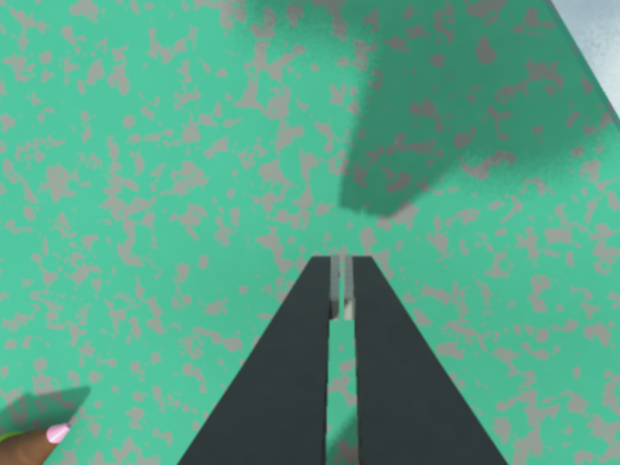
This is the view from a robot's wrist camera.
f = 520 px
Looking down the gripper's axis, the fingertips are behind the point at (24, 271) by 1.2 inches.
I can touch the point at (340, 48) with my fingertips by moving 0.0 inches left, 1.7 inches up and 1.0 inches forward.
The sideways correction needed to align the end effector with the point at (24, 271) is 3.7 inches left.
